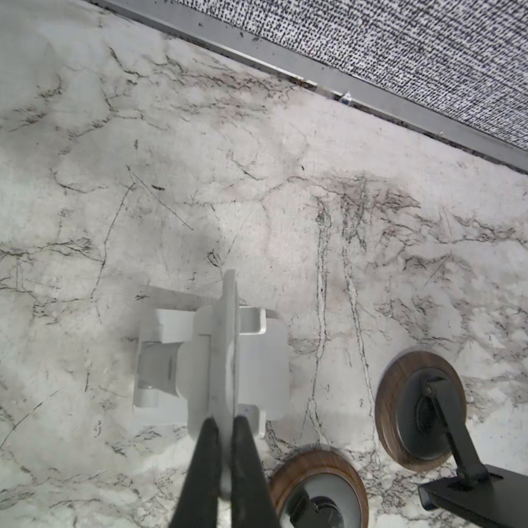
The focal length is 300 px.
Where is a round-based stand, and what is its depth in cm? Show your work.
Position in the image: (414, 441)
Edges: (398, 462), (439, 356)
Size in pixels = sqrt((439 - 398)^2 + (462 - 356)^2) = 114 px
Physical size ≈ 9.2 cm
Depth = focal length * physical size / size in pixels = 300 * 9.2 / 114 = 24.2 cm
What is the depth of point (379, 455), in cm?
25.6
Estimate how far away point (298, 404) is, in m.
0.240
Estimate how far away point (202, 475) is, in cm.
6.9
